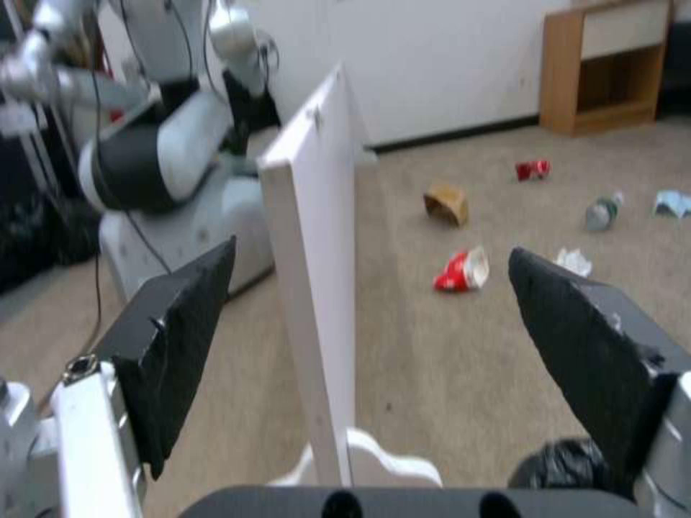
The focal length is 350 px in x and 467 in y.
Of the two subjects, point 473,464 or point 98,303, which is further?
point 98,303

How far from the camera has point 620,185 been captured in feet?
4.009

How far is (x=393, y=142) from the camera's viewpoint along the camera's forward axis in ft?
6.584

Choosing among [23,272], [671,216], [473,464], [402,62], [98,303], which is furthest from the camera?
[402,62]

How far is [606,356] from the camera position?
8.8 centimetres

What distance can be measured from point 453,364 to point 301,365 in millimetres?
464

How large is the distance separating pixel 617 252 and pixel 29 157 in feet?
8.455

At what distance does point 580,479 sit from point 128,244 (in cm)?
103.9

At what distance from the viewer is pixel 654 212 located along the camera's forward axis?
3.443 feet

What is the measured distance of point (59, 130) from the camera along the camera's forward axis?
1.963 m

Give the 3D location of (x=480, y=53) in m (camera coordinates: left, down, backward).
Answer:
(-0.720, -0.825, -1.878)

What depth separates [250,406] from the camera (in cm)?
72.1

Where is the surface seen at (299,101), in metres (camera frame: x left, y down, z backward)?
(0.261, -0.648, -1.936)

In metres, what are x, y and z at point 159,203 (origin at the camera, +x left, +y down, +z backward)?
(0.473, -0.102, -0.874)

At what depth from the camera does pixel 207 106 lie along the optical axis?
1054 mm

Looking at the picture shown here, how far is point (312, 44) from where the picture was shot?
1849mm

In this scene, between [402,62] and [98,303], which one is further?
[402,62]

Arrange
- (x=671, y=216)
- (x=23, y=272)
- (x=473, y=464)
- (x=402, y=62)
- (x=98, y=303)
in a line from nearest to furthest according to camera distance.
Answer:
(x=473, y=464) < (x=671, y=216) < (x=98, y=303) < (x=23, y=272) < (x=402, y=62)

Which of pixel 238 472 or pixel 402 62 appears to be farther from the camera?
pixel 402 62

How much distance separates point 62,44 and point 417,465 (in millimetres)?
1243

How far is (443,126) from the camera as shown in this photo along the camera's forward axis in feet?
6.515

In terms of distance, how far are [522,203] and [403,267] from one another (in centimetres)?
52.6

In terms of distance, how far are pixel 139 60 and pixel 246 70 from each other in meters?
0.340
